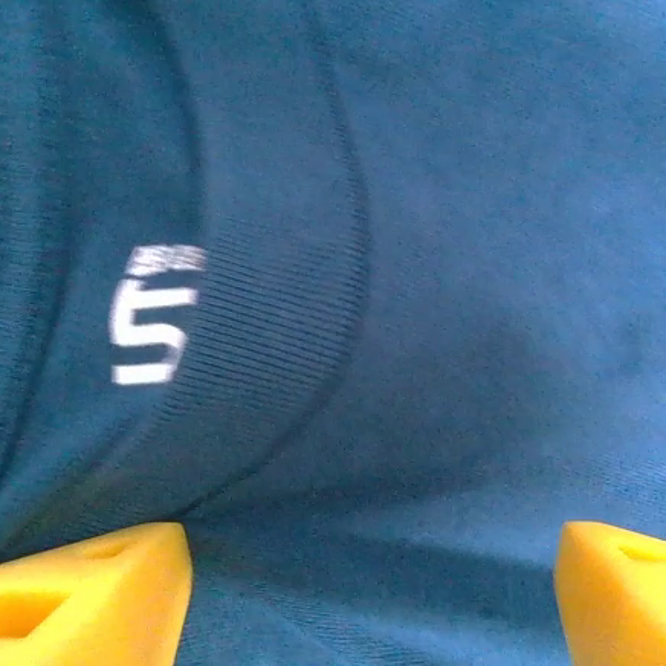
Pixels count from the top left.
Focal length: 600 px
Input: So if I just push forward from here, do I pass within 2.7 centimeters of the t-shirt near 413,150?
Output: No.
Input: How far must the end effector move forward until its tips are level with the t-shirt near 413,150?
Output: About 3.2 centimeters.
